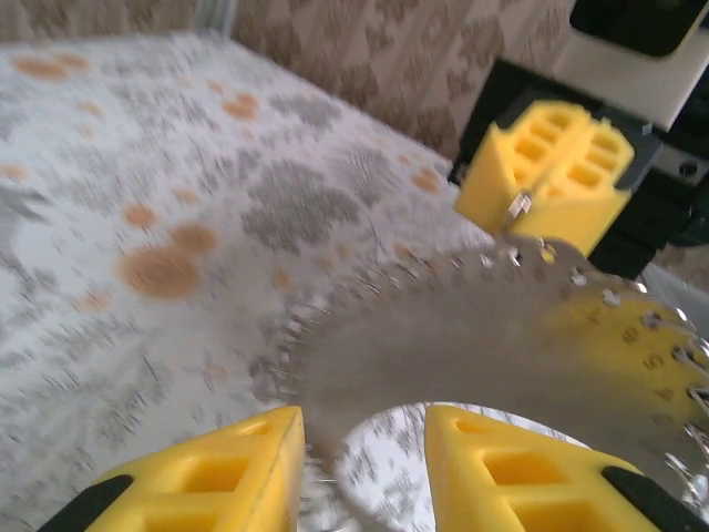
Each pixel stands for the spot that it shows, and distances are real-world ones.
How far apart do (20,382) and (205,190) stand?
19.9cm

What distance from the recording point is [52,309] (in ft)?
0.718

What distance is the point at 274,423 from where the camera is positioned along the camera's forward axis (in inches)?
3.18

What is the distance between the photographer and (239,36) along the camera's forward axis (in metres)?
0.712

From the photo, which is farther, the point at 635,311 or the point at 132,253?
the point at 132,253

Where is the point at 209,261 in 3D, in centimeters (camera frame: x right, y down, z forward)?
(-10.0, -0.4, 29.2)

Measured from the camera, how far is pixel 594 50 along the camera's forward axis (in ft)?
0.562

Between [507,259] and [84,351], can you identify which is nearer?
[507,259]

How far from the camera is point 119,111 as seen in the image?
0.385 m

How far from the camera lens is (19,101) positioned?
33.6cm

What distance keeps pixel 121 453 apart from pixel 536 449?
0.179 m

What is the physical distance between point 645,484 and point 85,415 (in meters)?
0.209

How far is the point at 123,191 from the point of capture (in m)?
0.308

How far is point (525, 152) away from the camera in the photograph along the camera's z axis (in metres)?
0.148

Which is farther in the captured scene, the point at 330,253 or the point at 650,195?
the point at 330,253

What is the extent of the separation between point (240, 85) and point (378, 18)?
0.811ft

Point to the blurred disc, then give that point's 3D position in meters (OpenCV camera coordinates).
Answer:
(476, 344), at (0.037, 0.024, 0.136)

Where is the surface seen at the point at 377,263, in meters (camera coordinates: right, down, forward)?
(0.016, -0.003, 0.372)
